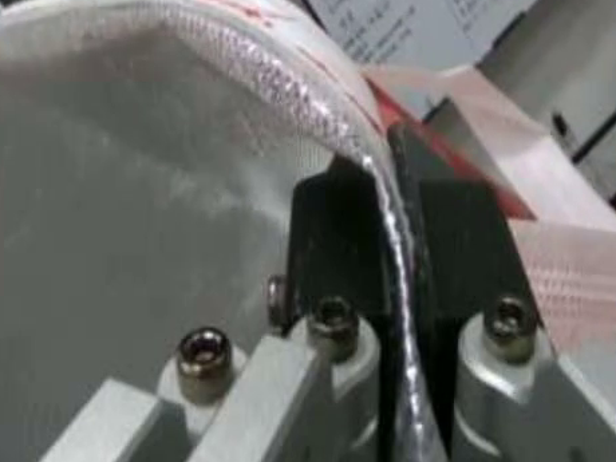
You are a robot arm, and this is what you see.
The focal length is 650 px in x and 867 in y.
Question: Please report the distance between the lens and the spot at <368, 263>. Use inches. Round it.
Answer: Somewhere near 4 inches.

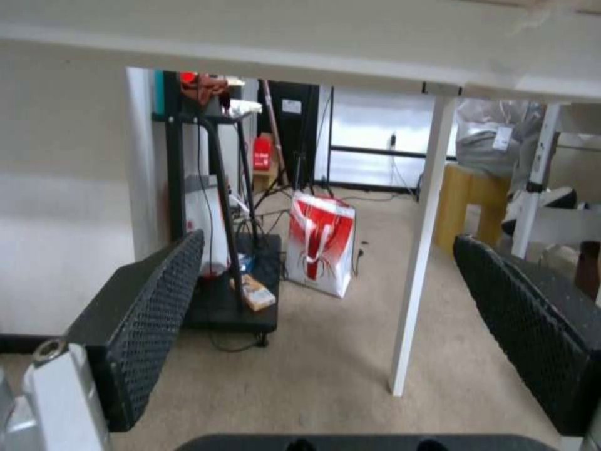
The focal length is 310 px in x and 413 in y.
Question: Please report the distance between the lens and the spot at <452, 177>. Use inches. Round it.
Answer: Somewhere near 72 inches.

